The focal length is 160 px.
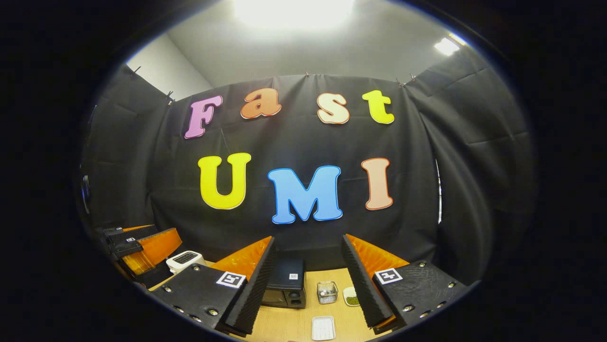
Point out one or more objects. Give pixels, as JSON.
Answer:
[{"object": "bench", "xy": [289, 323]}, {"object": "food", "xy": [352, 300]}]

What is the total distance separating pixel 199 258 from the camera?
0.518 meters

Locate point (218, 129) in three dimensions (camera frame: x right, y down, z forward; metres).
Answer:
(-0.489, -0.288, 0.724)

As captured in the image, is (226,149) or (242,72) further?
(242,72)

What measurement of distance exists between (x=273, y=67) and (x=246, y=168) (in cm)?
155.4

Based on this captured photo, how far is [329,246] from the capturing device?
2.226 feet

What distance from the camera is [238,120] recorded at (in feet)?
2.409

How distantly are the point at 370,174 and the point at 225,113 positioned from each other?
896mm

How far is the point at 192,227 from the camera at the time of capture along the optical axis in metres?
0.657

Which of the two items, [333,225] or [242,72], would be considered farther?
[242,72]

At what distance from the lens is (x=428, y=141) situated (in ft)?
2.102

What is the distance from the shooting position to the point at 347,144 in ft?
2.396

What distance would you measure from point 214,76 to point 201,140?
148.3cm

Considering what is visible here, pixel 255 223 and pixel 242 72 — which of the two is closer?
pixel 255 223

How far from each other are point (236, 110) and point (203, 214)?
685 millimetres

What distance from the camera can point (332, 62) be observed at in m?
1.324

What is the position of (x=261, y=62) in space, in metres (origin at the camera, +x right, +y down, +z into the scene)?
(-0.525, -1.511, 1.282)
